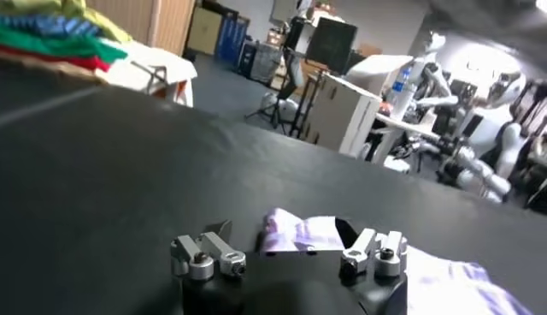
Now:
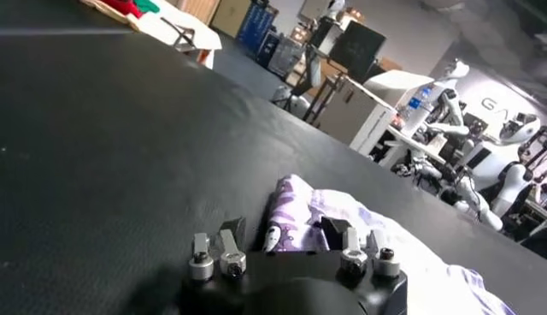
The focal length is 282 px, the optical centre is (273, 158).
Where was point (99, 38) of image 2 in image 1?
[69, 105]
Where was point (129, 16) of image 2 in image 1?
[96, 72]
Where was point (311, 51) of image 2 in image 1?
[288, 54]
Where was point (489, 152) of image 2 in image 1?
[481, 118]
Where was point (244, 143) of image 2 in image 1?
[228, 180]
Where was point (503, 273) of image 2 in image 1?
[512, 248]
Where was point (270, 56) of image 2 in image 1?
[251, 66]
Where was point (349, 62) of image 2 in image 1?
[327, 57]
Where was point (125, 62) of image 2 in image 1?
[97, 125]
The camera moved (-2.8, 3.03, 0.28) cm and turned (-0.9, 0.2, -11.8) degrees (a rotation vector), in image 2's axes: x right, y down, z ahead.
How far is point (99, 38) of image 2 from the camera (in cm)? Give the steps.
Same point in image 1: (69, 105)
Lens distortion: small
With the camera's turn undone = (69, 105) rotated by (0.9, -0.2, 11.8) degrees = (82, 59)
Disparity in y = 59 − 38 = 21 px
Pixels from centre = 59 − 158 = -99 px
Depth = (focal length × move down − pixels from centre × move ahead) / disparity = (282 × 3.03 − (-99) × 0.28) / 21 = (854.46 − (-27.72)) / 21 = 882.18 / 21 = 42.0 cm
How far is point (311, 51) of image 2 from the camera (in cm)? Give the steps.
Same point in image 1: (288, 54)
Lens distortion: small
With the camera's turn undone = (288, 54) rotated by (0.9, -0.2, 11.8) degrees = (309, 54)
Disparity in y = 54 − 51 = 3 px, too small to triangulate
Estimated depth ≈ 342.4 cm
